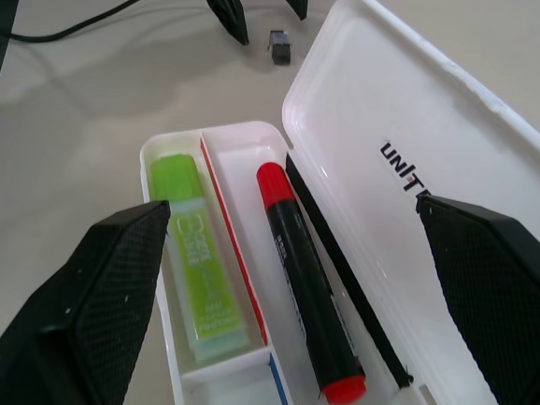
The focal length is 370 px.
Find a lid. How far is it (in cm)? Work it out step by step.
Location: (176, 178)
Edge pixels: (152, 183), (198, 174)
Size in pixels = √((198 − 152)² + (183 − 174)²) = 47 px
True size ≈ 2.6 cm
Distance from the camera = focal length × true size / size in pixels = 370 × 2.6 / 47 = 20.5 cm
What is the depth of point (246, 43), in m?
0.301
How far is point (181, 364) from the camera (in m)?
0.148
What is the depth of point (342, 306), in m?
0.187
